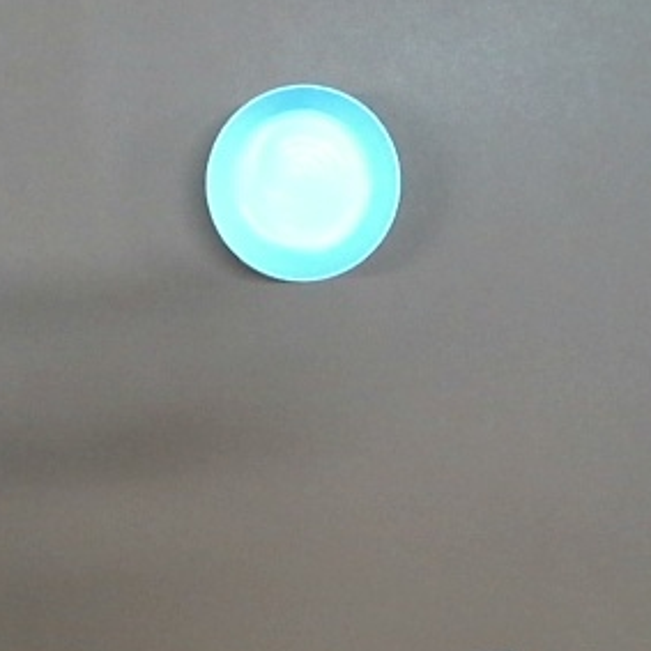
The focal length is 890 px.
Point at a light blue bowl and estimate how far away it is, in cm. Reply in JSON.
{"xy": [304, 162], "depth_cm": 57.8}
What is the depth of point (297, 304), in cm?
60.8
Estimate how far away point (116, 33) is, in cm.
57.1
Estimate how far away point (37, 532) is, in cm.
64.9
